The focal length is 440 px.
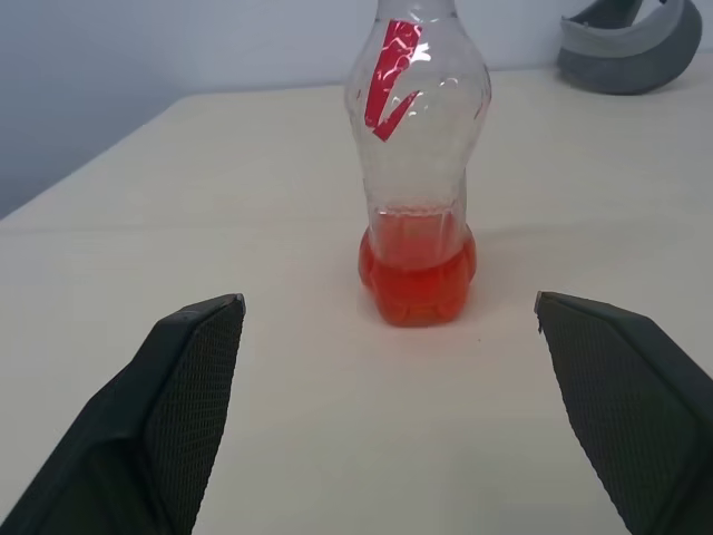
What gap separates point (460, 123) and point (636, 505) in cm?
13.5

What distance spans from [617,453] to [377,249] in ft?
0.482

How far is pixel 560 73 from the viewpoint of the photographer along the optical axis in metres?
0.526

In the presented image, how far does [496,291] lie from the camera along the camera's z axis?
230 mm

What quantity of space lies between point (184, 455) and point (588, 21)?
1.883 ft

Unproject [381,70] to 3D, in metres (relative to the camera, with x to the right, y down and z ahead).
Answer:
(0.009, -0.073, 0.159)

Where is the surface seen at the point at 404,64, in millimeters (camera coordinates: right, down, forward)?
(17, -74, 156)

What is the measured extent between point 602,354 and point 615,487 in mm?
22

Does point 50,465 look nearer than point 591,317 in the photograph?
Yes

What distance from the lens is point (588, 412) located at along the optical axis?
8.0 cm

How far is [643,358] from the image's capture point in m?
0.067

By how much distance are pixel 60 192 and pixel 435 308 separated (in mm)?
383

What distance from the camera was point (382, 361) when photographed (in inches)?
7.91

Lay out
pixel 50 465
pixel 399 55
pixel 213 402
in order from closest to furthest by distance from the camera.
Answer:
pixel 50 465, pixel 213 402, pixel 399 55

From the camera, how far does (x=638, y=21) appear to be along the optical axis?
436 mm

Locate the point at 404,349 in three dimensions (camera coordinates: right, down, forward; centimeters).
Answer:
(2.3, 3.7, 20.5)

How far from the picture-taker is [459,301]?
0.215 meters

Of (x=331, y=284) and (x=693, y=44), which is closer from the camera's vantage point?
(x=331, y=284)

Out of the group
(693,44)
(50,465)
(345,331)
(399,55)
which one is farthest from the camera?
(693,44)

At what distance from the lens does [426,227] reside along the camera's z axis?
0.193 m

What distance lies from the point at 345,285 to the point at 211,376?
169mm

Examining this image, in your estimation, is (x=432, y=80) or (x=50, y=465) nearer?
(x=50, y=465)

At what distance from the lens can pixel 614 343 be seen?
2.88 inches
